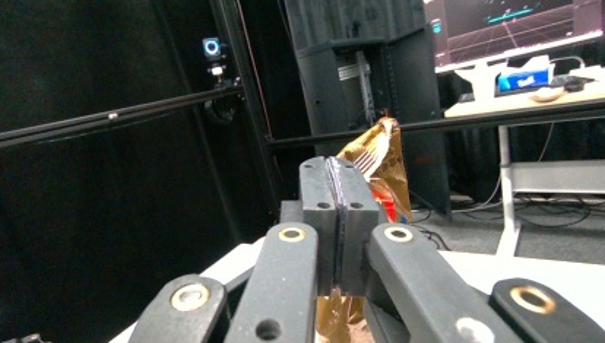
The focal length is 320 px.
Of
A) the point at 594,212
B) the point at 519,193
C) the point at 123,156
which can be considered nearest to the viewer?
the point at 123,156

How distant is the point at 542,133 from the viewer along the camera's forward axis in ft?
5.500

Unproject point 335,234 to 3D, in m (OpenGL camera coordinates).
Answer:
(0.009, -0.016, -0.083)

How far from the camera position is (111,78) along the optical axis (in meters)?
1.131

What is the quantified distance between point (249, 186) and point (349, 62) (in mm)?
1049

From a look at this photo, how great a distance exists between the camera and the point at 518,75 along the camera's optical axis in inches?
48.23

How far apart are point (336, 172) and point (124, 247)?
1.282 meters

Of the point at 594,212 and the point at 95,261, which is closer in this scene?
the point at 95,261

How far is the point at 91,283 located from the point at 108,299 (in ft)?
0.295

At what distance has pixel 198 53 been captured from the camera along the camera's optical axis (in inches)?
56.34

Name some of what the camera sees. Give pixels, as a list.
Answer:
- packet (377, 162)

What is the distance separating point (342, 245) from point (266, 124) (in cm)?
160.3

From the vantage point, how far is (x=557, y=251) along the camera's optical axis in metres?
1.446

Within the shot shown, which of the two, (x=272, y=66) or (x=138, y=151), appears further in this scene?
(x=272, y=66)

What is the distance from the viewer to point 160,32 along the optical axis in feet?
4.230

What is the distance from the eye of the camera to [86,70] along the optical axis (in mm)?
1066

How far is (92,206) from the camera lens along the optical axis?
3.537 ft

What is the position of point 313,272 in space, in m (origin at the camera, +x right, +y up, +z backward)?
(0.002, -0.019, -0.060)
